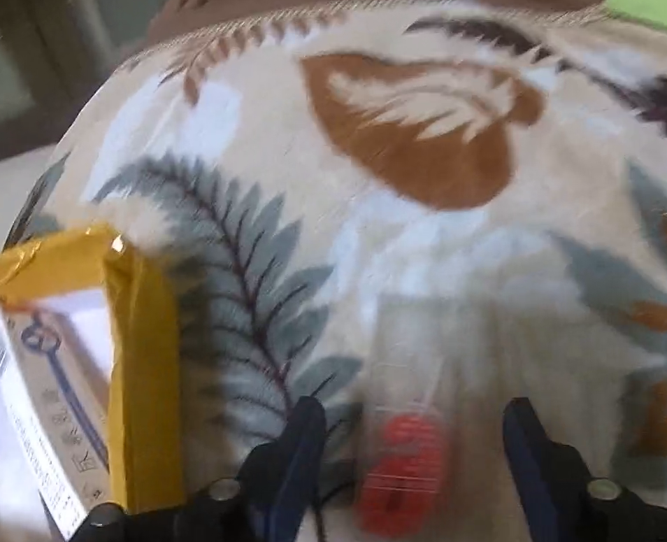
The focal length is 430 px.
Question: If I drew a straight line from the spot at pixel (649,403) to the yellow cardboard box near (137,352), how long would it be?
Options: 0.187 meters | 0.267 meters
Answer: 0.187 meters

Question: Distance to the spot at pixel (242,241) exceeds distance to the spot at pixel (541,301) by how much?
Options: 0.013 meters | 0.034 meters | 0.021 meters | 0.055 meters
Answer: 0.034 meters

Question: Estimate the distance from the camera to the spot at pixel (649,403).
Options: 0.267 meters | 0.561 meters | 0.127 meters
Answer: 0.127 meters

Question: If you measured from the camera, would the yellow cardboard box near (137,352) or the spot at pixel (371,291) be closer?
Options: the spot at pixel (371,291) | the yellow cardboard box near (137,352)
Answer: the yellow cardboard box near (137,352)

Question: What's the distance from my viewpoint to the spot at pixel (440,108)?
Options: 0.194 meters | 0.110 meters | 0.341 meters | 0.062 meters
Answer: 0.194 meters

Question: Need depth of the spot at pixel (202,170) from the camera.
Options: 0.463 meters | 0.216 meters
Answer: 0.216 meters

